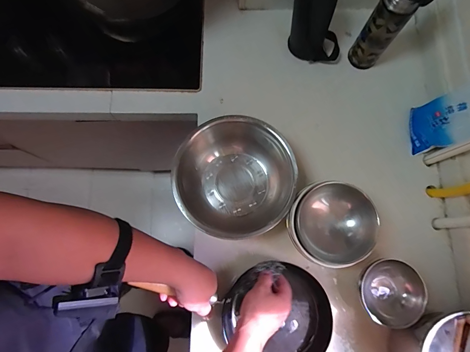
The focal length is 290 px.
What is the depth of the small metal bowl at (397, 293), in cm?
55.4
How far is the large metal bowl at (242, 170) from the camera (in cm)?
58.8
